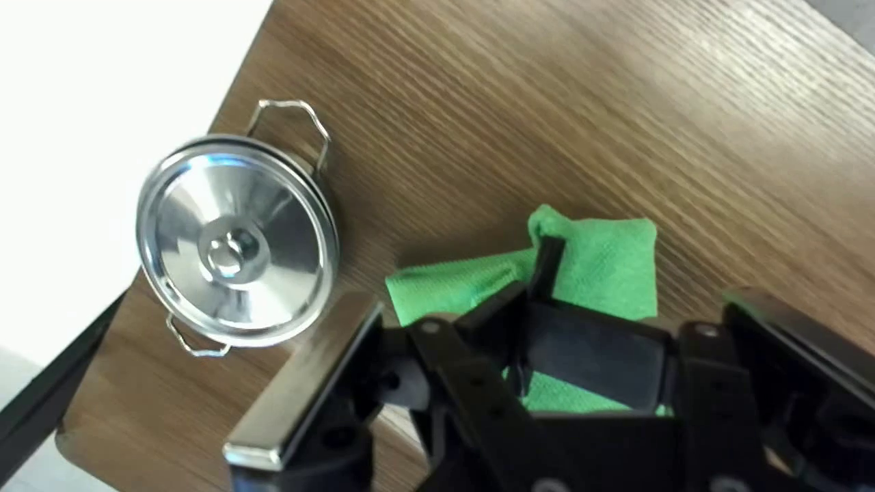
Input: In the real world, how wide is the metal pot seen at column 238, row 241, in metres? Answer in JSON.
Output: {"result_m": 0.097}
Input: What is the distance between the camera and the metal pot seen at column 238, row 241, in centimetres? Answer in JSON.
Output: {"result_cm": 22.9}
